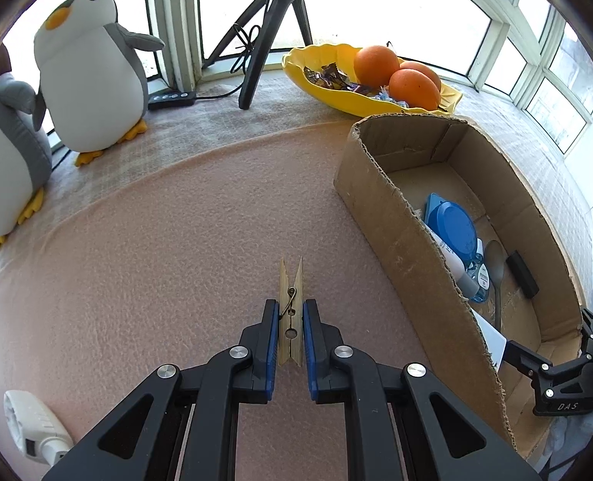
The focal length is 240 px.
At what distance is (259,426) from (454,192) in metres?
0.254

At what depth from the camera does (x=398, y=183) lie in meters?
0.190

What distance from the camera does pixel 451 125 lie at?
17.0cm

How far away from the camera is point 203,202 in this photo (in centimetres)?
16.8

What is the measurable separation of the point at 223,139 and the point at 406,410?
0.241 metres

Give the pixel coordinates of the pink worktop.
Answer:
(161, 240)

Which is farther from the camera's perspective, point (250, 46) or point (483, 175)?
point (250, 46)

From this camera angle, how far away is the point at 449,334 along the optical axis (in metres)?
0.097

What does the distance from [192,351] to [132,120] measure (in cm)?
24.5

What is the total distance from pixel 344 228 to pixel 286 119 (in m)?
0.146

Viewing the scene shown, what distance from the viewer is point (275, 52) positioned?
0.300 metres

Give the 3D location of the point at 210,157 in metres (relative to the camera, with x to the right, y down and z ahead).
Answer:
(-0.076, -0.075, 0.193)

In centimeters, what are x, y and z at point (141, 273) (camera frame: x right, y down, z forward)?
(-10.6, 2.2, 13.7)

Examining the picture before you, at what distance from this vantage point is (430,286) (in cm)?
10.5

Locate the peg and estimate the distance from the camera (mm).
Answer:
(290, 311), 116 mm

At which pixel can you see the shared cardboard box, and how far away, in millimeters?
(411, 236), 109 millimeters

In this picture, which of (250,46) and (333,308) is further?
(250,46)

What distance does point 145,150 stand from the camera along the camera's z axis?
0.196 m

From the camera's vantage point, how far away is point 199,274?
142 millimetres

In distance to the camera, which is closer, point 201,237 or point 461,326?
point 461,326
